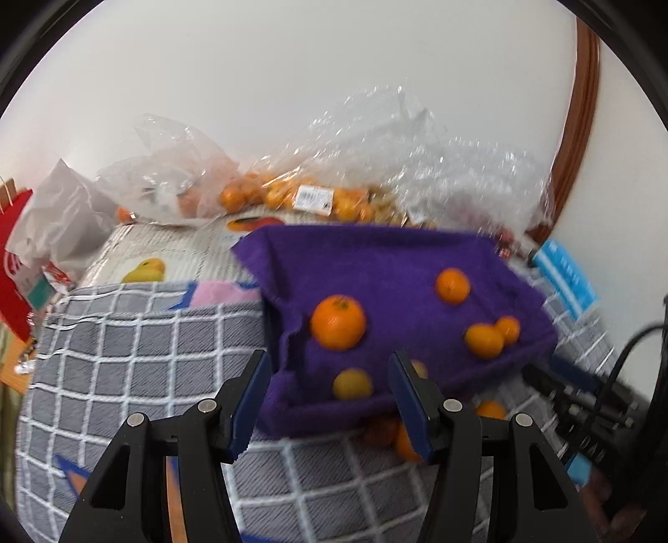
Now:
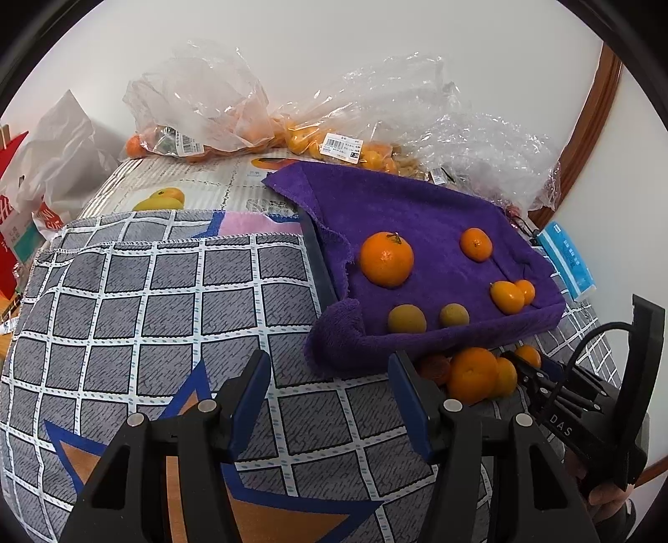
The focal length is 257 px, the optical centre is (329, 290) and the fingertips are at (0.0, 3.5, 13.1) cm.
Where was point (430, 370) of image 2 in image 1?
[375, 434]
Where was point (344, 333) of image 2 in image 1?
[276, 406]
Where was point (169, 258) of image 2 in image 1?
[150, 328]
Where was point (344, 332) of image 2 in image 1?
[276, 405]
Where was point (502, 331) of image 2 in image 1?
[476, 378]
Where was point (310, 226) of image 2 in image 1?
[263, 297]
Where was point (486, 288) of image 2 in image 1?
[461, 333]
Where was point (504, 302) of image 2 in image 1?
[479, 347]
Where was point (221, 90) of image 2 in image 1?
[184, 164]
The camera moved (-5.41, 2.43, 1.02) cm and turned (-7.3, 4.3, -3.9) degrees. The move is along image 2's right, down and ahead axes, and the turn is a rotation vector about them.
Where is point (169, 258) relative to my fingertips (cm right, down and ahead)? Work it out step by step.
Same point in image 1: (150, 328)
Lens distortion: too large to triangulate
Estimated depth ≈ 17.0 cm
Right of the camera ≈ -12.4 cm
Down from the camera ≈ -2.5 cm
Offset = (right, down, depth) - fingertips = (-12.4, -2.5, 17.0) - (0.0, 3.5, 13.1) = (-12.4, -6.0, 3.9) cm
If I closed now, would that point be between the fingertips? no
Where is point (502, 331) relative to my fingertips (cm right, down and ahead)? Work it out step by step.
Same point in image 1: (476, 378)
Lens distortion: too large to triangulate
Estimated depth ≈ 17.4 cm
Right of the camera ≈ 14.0 cm
Down from the camera ≈ 3.3 cm
Offset = (right, down, depth) - fingertips = (14.0, 3.3, 17.4) - (0.0, 3.5, 13.1) = (14.0, -0.2, 4.3) cm
If I closed now, would that point be between the fingertips? no
